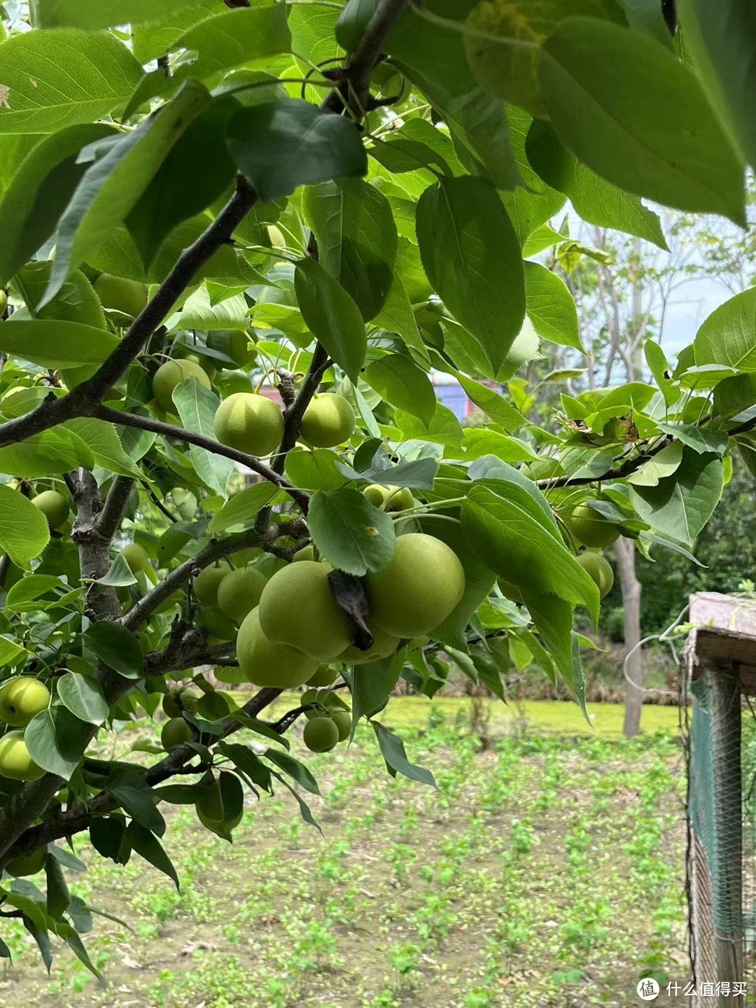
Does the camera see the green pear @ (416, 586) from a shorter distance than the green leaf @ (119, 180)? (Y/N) N.
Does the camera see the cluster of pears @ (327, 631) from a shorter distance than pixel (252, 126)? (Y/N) N.
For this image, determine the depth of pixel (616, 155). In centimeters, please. About 54.5 cm.
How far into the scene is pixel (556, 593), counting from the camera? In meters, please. About 0.695 m.
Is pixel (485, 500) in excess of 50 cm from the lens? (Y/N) Y.
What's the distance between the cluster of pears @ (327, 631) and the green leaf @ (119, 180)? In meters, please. About 0.246 m.
